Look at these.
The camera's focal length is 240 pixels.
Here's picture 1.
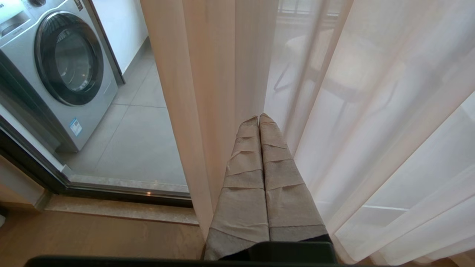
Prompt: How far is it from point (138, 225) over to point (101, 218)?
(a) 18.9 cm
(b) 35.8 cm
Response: a

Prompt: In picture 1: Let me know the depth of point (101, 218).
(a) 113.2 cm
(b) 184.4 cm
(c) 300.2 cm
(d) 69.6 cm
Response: a

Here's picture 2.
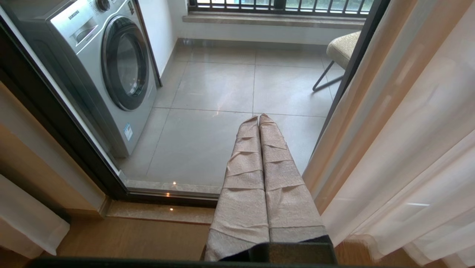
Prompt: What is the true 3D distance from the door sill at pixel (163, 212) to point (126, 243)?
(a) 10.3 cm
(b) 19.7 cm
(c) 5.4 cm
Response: b

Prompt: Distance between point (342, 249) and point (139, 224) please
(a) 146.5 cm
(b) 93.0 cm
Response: b

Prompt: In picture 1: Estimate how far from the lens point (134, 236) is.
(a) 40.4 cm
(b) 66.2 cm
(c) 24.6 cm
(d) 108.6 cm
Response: d

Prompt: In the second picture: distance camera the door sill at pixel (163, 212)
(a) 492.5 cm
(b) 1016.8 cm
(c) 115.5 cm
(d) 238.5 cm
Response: c

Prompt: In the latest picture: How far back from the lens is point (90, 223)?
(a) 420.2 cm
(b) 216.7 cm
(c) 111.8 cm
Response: c

